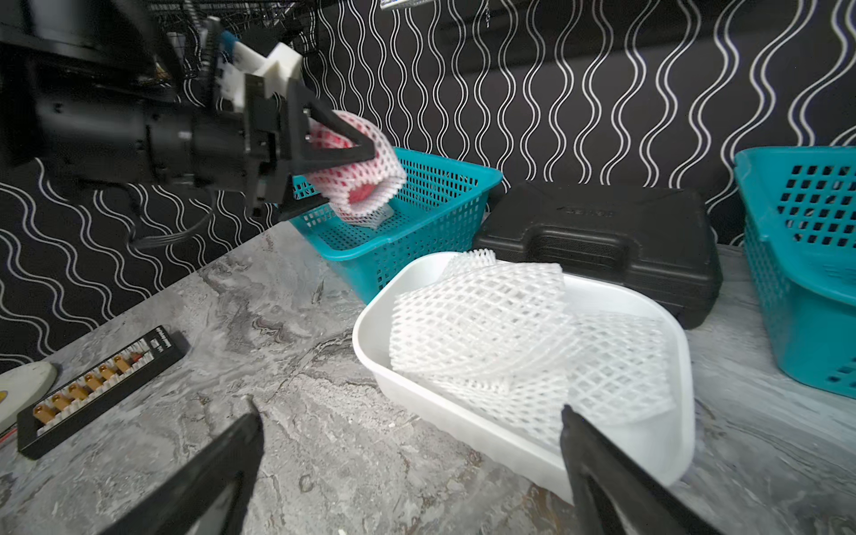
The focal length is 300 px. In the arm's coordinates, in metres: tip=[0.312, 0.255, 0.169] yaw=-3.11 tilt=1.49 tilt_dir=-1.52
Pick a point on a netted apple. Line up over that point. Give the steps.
Netted apple: pixel (363, 189)
Going straight down, the gripper lands: below the picture
Error right in the picture ≈ -0.056 m
Error up in the picture ≈ 0.237 m
Picture right, in the arm's axes = (cos(yaw), sin(yaw)) = (cos(-3.11), sin(-3.11)) = (-1.000, -0.032)
Picture up, in the arm's axes = (-sin(yaw), cos(yaw)) = (0.032, -1.000)
Move = error right × picture right + error up × picture up = -0.056 × (-1.000, -0.032) + 0.237 × (0.032, -1.000) = (0.064, -0.235) m
Goal = tip + move = (0.312, 0.255) + (0.064, -0.235) = (0.376, 0.020) m
Length of the move = √(0.064² + (-0.235)²) = 0.244 m
Lined up before moving (within 0.02 m)? 0.244 ≥ 0.02, so no
